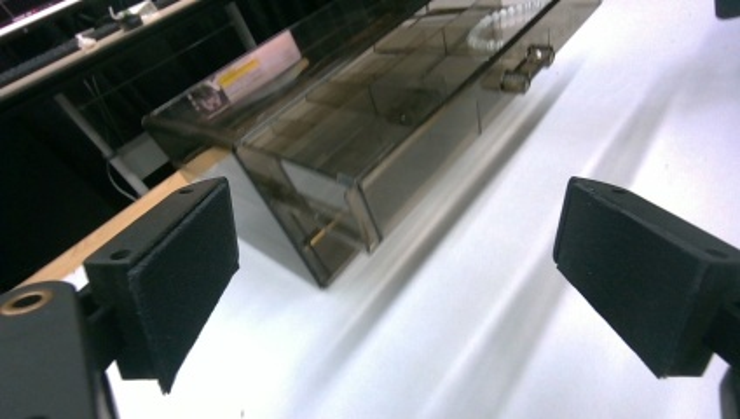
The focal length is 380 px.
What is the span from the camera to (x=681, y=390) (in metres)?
0.137

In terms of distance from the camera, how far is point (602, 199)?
0.275 ft

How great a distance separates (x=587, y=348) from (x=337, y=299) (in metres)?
0.126

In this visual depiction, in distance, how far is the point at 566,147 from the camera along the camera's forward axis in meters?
0.252

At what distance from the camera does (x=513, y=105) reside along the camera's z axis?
30.8 centimetres

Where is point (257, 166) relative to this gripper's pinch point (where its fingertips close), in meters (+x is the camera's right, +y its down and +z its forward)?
(-0.062, -0.022, 0.063)

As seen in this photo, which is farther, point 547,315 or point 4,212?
point 4,212

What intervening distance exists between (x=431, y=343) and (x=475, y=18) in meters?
0.246

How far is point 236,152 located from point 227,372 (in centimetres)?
12.1

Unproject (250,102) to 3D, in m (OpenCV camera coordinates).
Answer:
(-0.091, -0.082, 0.288)

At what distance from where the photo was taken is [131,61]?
1.610 meters

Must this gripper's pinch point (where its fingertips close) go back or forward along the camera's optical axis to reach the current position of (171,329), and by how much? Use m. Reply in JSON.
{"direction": "back", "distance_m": 0.039}

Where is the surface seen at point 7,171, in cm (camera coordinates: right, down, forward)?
(-121.6, -12.8, 126.3)

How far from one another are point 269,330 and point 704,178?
25.1 centimetres

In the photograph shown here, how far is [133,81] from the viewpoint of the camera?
5.317 feet

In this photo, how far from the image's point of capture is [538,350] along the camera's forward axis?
6.42 inches

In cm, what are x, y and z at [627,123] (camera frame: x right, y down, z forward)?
(17.2, -5.8, 25.1)

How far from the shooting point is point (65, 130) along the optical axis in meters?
1.341

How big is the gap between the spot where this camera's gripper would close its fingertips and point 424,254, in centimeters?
11.6

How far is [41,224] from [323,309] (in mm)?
1624

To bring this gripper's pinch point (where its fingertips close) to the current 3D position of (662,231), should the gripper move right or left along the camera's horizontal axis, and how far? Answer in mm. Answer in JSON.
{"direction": "right", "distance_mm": 45}

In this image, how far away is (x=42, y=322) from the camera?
55mm

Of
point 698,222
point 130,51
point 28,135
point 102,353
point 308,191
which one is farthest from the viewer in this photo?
point 28,135

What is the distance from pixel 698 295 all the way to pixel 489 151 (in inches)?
8.72

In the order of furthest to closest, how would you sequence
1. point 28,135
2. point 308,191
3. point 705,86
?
point 28,135
point 705,86
point 308,191

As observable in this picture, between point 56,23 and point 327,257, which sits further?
point 56,23

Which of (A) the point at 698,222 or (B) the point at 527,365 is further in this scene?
(A) the point at 698,222
